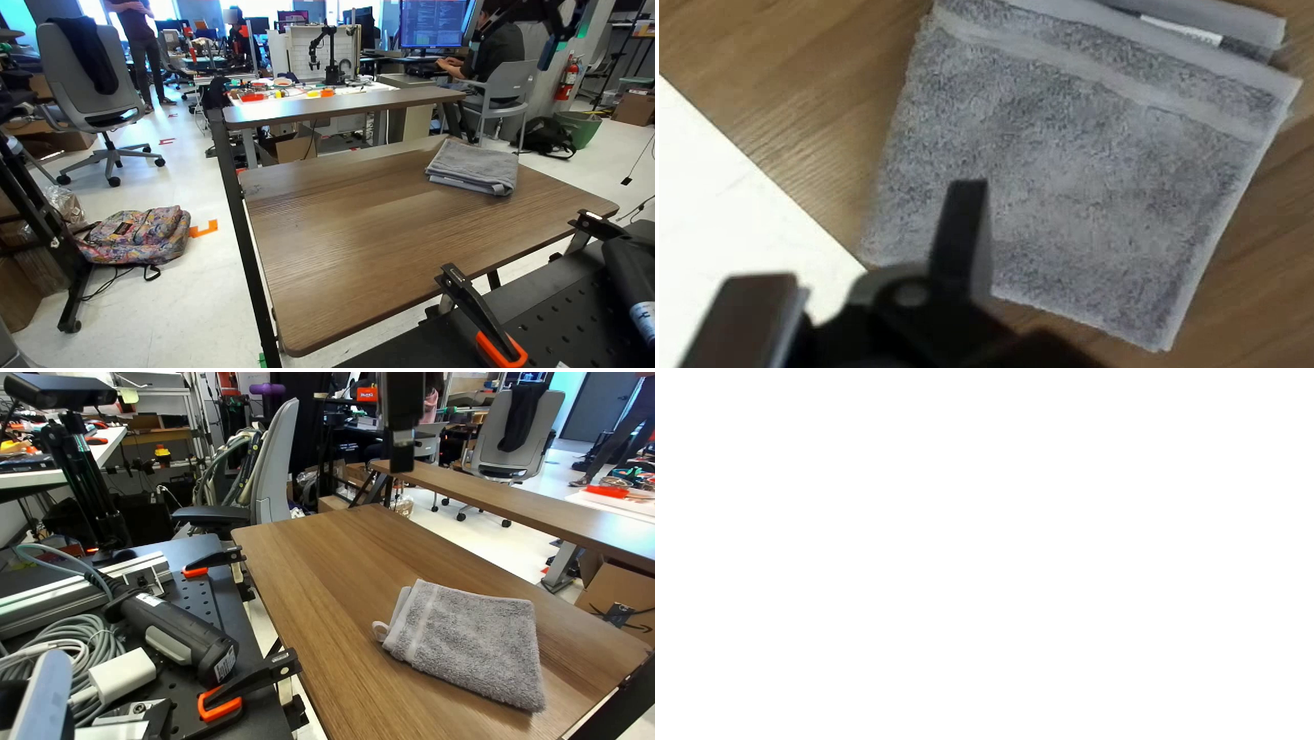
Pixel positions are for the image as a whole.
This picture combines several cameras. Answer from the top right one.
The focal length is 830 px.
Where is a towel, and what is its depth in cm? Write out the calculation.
Position in the image: (1089, 140)
Edge pixels: (906, 71), (1242, 194)
Apparent size = √((1242 - 906)² + (194 - 71)²) = 358 px
Actual size ≈ 18.3 cm
Distance from the camera = focal length · actual size / apparent size = 830 · 18.3 / 358 = 42.4 cm
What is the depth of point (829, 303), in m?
1.399
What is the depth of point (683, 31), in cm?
40.0
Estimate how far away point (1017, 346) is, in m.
0.095
